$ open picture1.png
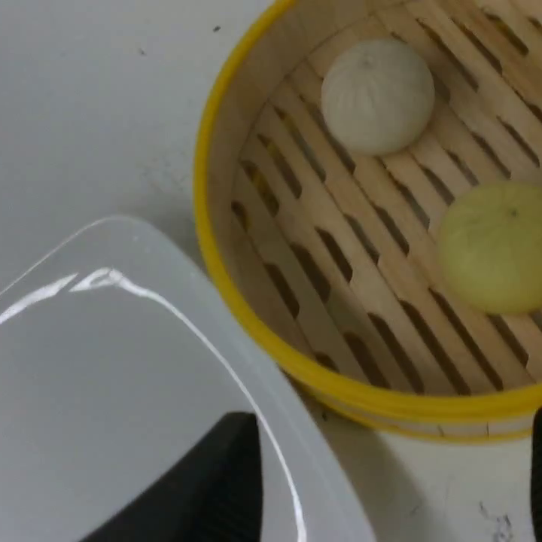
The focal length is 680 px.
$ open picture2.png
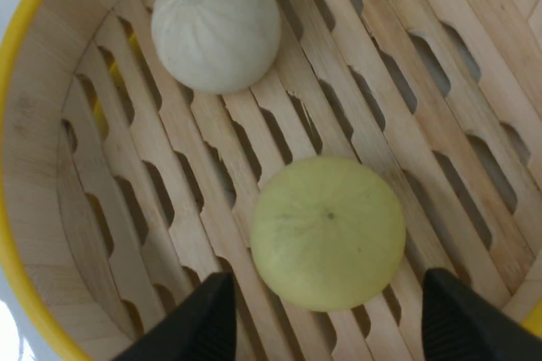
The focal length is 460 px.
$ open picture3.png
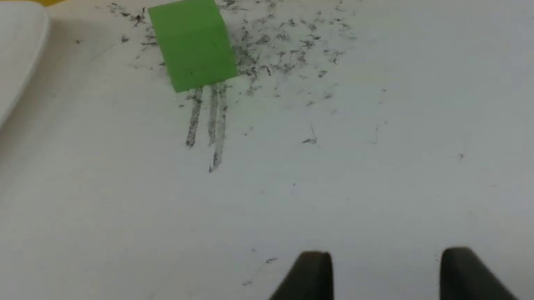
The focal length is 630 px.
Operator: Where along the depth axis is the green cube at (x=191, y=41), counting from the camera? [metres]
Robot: 0.325
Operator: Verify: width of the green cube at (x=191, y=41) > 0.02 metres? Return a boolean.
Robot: true
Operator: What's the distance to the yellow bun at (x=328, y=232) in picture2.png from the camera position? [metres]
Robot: 0.157
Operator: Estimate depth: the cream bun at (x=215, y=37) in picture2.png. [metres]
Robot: 0.178
